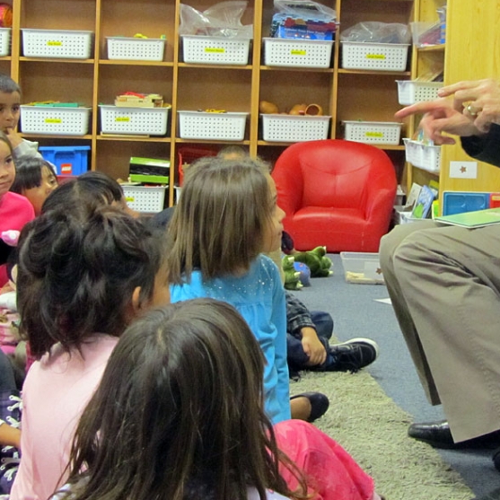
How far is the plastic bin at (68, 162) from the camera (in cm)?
598.4
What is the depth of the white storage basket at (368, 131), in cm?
596.9
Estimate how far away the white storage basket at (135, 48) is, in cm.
591.4
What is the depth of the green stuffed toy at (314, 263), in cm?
458.6
